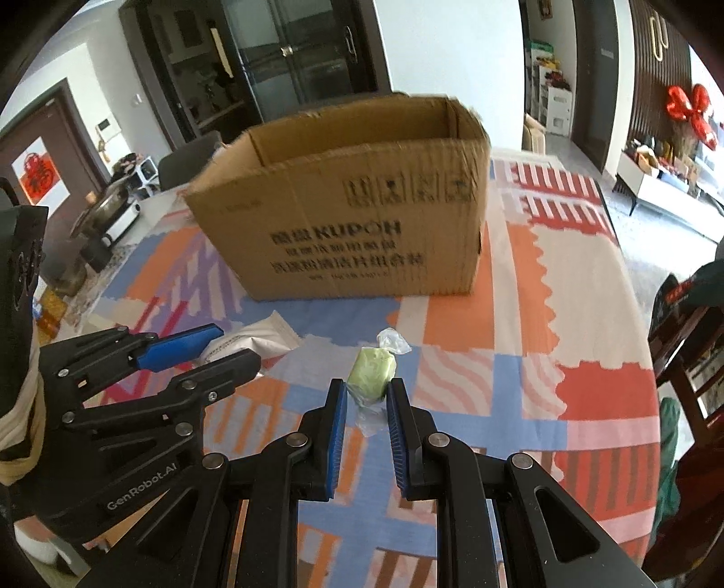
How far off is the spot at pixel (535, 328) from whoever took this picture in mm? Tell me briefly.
It's about 216 mm away.
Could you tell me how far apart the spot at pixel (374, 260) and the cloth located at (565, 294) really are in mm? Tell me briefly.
roughly 194 mm
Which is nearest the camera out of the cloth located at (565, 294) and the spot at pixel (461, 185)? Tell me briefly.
Closer: the spot at pixel (461, 185)
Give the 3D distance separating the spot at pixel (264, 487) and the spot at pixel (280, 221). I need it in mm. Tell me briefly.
About 182 mm, straight-line.
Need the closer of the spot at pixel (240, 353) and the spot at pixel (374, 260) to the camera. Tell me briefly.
Looks like the spot at pixel (240, 353).
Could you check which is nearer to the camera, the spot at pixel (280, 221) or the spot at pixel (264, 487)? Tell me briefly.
The closer one is the spot at pixel (264, 487).
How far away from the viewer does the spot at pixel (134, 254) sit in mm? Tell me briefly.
It's 490 mm away.
